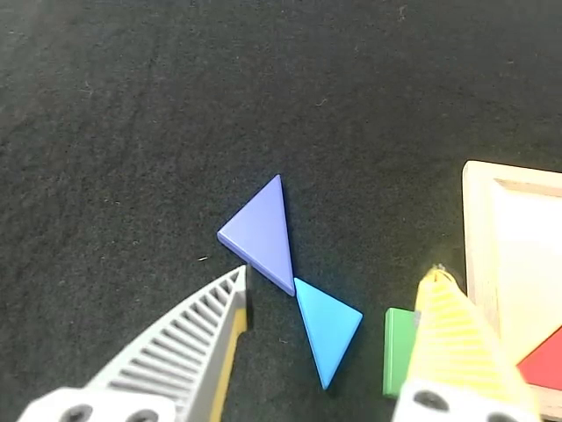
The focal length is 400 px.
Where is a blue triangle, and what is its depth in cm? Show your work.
Pixel: (327, 330)
Edge pixels: (306, 334), (362, 318)
Apparent span = √((362 - 306)² + (334 - 318)²) = 58 px
True span ≈ 2.5 cm
Depth = focal length × true span / apparent span = 400 × 2.5 / 58 = 17.2 cm
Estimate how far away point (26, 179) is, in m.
0.224
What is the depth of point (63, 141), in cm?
23.7
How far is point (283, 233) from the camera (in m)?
0.195
